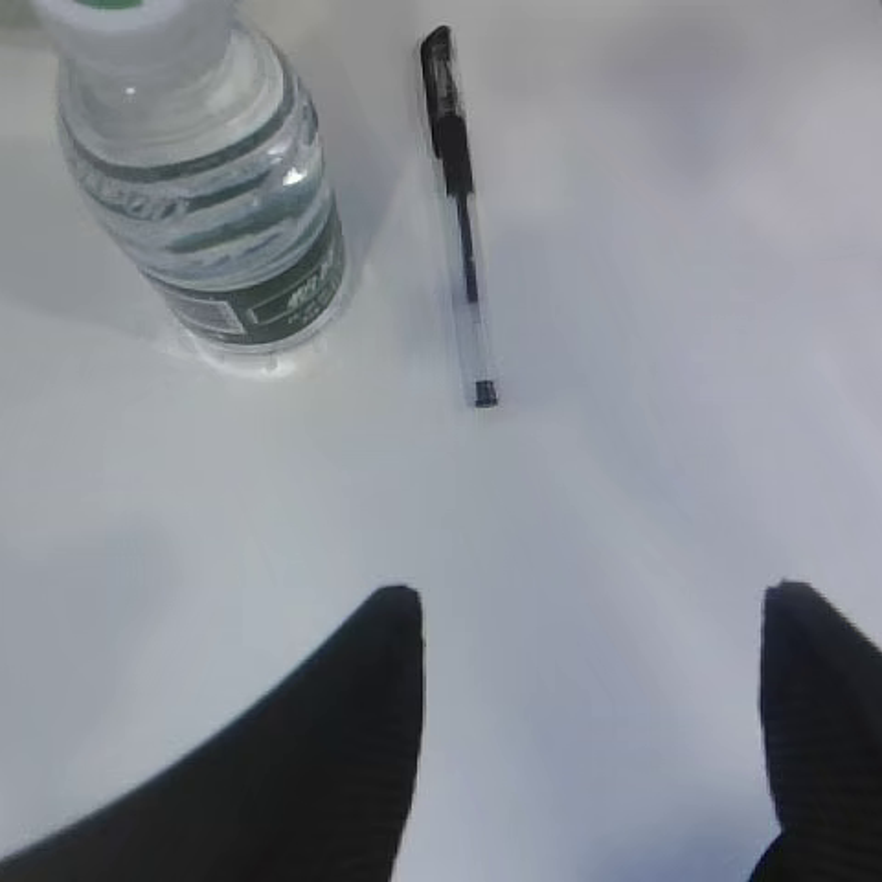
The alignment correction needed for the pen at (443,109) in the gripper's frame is 2.2 inches left and 2.2 inches up.
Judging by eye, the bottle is 7.4 inches from the camera.
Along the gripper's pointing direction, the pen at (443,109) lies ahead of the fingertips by 10.4 inches.
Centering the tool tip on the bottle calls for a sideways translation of 3.3 inches left.
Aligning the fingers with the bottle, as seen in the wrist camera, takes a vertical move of 2.4 inches up.
